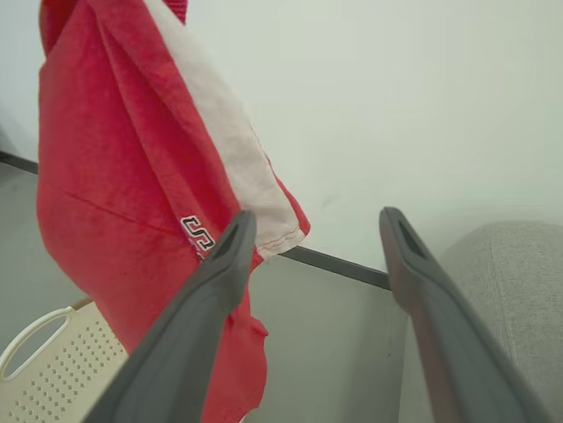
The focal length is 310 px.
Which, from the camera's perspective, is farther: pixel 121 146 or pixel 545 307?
pixel 545 307

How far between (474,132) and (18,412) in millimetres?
679

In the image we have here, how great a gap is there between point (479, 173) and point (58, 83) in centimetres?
48.2

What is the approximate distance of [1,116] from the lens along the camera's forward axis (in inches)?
32.97

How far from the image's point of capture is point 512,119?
37.4 centimetres

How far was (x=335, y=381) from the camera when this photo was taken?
1.687 feet

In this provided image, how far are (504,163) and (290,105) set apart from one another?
0.320 metres

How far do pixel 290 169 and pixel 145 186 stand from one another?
42.8cm

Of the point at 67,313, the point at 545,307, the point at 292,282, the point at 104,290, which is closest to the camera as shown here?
the point at 104,290

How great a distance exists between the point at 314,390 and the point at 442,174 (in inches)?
15.59

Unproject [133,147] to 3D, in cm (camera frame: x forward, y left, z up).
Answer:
(14.5, 6.7, 2.9)

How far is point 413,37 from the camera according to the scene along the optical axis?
1.212 ft

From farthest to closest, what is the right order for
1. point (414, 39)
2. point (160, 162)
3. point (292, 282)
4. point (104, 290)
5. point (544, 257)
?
point (292, 282), point (414, 39), point (544, 257), point (104, 290), point (160, 162)

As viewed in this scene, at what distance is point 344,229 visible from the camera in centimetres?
59.9

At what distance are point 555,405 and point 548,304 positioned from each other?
3.40 inches

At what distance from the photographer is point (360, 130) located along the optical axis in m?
0.469

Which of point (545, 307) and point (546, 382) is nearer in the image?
point (546, 382)

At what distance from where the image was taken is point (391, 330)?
0.584 m

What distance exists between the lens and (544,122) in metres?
0.360

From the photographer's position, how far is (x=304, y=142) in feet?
1.710

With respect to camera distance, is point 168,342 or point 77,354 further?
point 77,354

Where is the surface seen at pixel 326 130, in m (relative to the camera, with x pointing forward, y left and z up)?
(0.492, -0.072, 0.128)

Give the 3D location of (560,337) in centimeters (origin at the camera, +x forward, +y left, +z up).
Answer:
(21.9, -21.1, -9.5)
